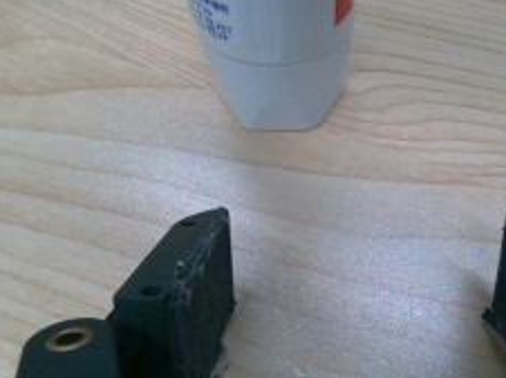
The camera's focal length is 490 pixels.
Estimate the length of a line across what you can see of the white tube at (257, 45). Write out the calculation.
Actual size ≈ 3.3 cm
Edge pixels: (204, 45), (348, 45)
Size in the image = 348 - 204 = 144 px
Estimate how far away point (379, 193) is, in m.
0.12
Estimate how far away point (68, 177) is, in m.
0.12
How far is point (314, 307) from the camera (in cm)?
10.8
